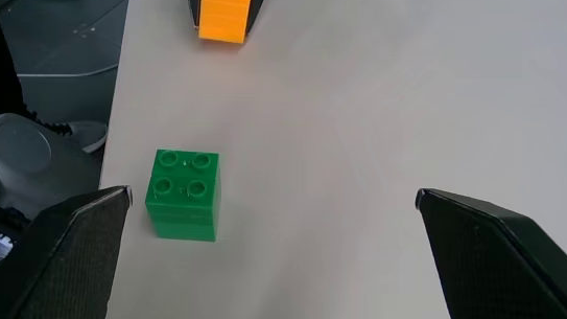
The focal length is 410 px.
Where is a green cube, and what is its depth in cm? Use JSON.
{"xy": [184, 187], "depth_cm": 18.5}
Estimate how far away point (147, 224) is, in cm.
21.6
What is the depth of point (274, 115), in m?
0.264
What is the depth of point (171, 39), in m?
0.308
